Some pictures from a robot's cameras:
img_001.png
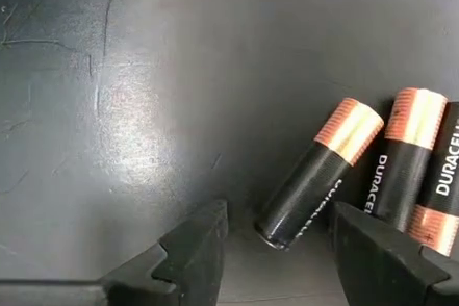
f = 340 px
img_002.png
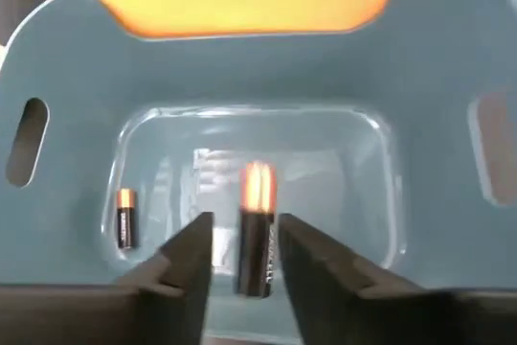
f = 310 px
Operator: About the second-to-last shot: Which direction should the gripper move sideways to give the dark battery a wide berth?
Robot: left
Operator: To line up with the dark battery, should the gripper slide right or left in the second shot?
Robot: left
